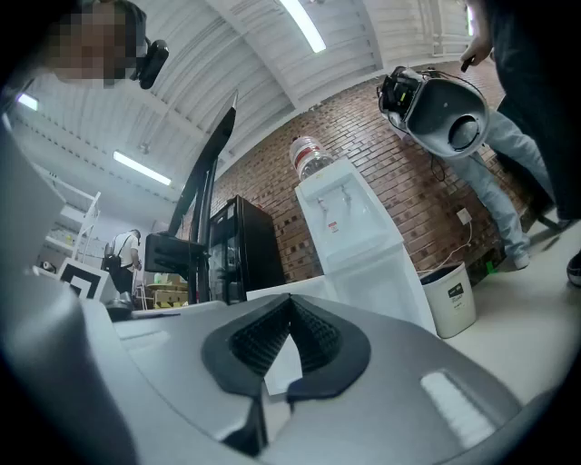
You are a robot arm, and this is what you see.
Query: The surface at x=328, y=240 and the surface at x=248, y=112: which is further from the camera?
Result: the surface at x=248, y=112
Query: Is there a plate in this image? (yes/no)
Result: no
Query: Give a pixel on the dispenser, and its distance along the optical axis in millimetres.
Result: x=349, y=231, 497 mm
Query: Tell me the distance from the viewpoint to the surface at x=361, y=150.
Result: 983 mm
